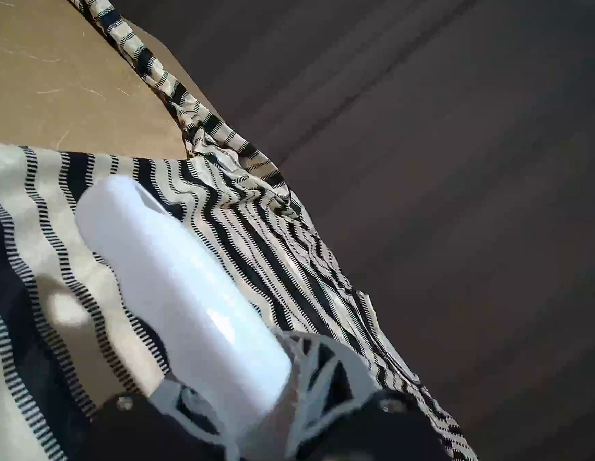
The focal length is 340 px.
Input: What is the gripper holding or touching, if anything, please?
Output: A smooth white cylindrical object
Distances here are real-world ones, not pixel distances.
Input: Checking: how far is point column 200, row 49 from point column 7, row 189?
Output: Approx. 119 centimetres.
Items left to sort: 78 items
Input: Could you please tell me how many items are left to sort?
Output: 78 items
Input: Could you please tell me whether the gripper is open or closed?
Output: Partly open, around an object
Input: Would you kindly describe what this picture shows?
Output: A gripper with grey, open-ribbed fingers has a smooth white cylindrical object between them, above black and cream striped fabric, with a tan surface at the upper left and a dark surface on the right.
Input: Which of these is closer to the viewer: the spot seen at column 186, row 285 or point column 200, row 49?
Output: The spot seen at column 186, row 285.
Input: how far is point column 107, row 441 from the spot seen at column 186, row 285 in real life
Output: Approx. 4 centimetres.
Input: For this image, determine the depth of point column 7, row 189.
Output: Approx. 12 centimetres.
